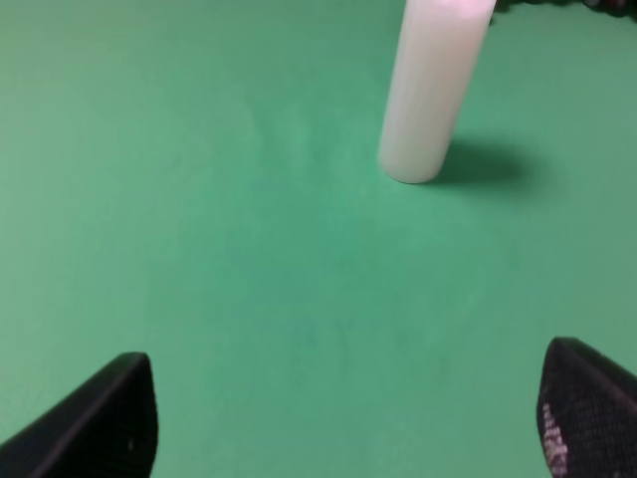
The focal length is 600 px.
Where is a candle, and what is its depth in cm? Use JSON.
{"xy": [443, 30], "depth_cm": 32.2}
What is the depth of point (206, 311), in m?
0.35
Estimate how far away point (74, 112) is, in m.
0.46
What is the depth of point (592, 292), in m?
0.37
